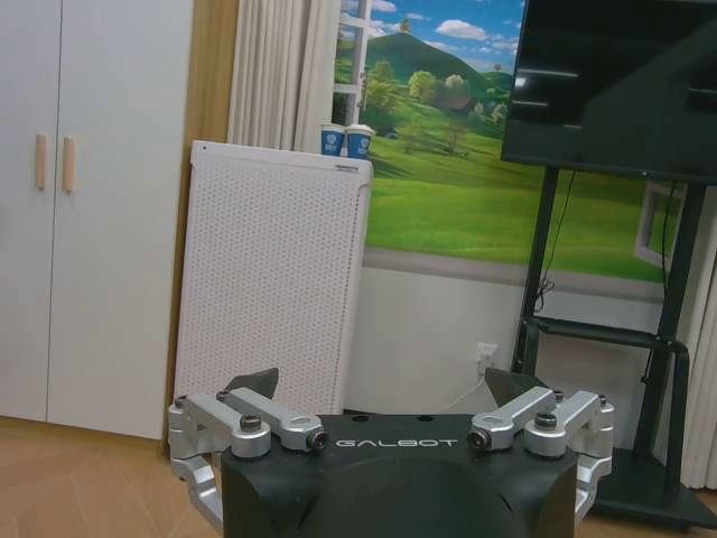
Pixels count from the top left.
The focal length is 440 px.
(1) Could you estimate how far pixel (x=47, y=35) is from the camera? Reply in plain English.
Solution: Pixel (x=47, y=35) lies at roughly 1.32 metres from the camera.
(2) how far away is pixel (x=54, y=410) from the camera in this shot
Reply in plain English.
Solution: Pixel (x=54, y=410) has a depth from the camera of 1.48 metres.
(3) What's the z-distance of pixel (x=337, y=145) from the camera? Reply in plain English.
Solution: Pixel (x=337, y=145) is at a depth of 1.45 metres.
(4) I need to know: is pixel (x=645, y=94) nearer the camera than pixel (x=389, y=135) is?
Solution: yes
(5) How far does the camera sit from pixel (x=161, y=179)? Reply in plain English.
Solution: The scene depth at pixel (x=161, y=179) is 1.36 metres.
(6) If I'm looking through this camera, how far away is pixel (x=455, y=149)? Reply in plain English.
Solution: The photo places pixel (x=455, y=149) at a depth of 1.76 metres.
